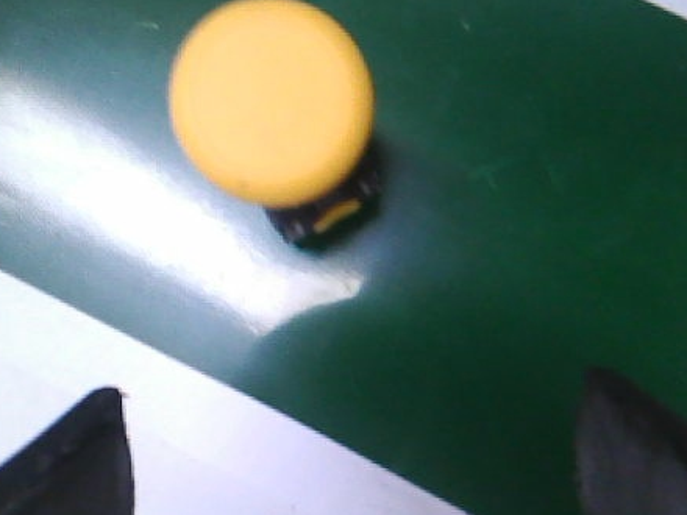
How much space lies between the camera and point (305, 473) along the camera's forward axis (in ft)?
0.913

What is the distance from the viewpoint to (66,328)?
0.283 metres

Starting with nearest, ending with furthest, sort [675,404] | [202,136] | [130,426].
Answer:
1. [202,136]
2. [675,404]
3. [130,426]

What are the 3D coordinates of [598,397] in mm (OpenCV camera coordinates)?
(35, 19, 106)

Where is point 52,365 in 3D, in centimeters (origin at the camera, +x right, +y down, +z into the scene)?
(-10.5, 3.9, 28.2)

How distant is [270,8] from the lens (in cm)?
14.3

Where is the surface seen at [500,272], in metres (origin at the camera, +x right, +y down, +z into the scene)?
(0.043, 0.004, 0.212)

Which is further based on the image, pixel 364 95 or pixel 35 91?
pixel 35 91

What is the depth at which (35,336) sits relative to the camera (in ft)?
0.926

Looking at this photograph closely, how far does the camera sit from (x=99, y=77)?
21.6 centimetres

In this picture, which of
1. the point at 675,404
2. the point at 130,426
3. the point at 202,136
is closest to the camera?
the point at 202,136

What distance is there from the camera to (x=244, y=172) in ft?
0.461

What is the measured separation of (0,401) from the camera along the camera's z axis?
28.1 cm

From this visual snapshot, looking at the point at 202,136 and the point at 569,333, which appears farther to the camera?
the point at 569,333

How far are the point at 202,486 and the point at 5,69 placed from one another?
0.155 metres

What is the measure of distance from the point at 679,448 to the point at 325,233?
0.440ft

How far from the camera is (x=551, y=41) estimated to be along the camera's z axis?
0.214m

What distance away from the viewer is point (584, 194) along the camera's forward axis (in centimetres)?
21.2

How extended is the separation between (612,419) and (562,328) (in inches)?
4.41

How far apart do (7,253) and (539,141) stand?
0.151 m

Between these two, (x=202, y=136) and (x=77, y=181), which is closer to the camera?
(x=202, y=136)

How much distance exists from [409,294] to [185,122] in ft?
0.300

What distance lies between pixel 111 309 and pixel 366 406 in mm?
75
